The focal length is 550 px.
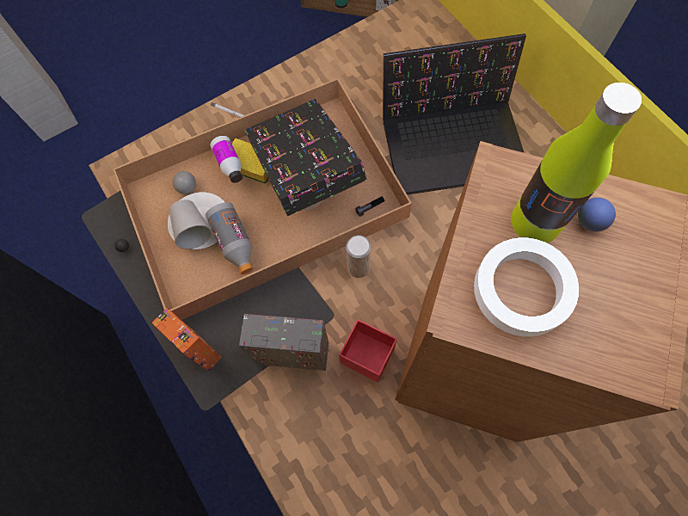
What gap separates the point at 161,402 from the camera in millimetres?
1997

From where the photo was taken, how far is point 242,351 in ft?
4.01

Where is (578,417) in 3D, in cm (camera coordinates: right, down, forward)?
(31.7, 21.6, 74.1)

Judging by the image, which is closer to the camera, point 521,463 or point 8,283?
point 521,463

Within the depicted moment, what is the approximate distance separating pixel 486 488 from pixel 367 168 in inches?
30.72

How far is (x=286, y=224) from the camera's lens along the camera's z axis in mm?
1331

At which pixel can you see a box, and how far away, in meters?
(186, 340), 1.042 meters

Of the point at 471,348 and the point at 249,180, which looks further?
the point at 249,180

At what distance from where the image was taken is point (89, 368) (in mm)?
1598

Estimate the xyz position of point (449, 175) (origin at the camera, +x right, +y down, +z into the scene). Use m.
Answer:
(0.261, -0.204, 1.358)

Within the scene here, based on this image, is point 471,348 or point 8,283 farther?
point 8,283

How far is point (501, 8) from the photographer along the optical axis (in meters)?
1.37

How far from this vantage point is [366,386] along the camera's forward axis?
3.894 ft

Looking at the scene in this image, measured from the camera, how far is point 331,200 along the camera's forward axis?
135.1 centimetres

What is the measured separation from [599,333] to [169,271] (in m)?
0.98

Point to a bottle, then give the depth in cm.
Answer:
(230, 236), 123.5 cm

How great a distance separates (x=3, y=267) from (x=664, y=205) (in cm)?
150.2

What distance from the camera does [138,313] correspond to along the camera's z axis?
2.12m

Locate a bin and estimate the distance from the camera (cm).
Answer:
[367, 350], 121.3 cm

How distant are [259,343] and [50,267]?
5.121 ft
